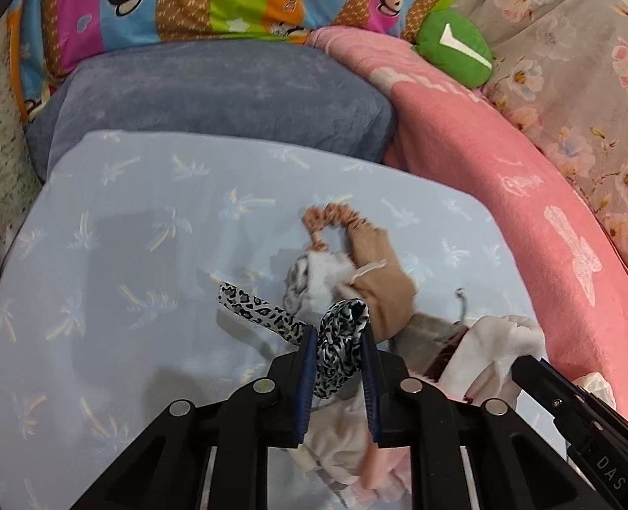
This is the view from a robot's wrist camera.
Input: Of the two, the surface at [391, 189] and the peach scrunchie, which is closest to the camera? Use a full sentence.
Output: In this photo, of the surface at [391, 189] and the peach scrunchie, the one closer to the camera is the peach scrunchie.
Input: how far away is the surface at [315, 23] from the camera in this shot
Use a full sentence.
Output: Measured from the camera, the surface at [315, 23] is 0.648 m away.
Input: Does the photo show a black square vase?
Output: No
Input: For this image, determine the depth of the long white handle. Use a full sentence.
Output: I can't answer that: there isn't a long white handle in the photo.
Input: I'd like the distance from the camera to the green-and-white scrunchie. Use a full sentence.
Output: I don't see any green-and-white scrunchie in this image.
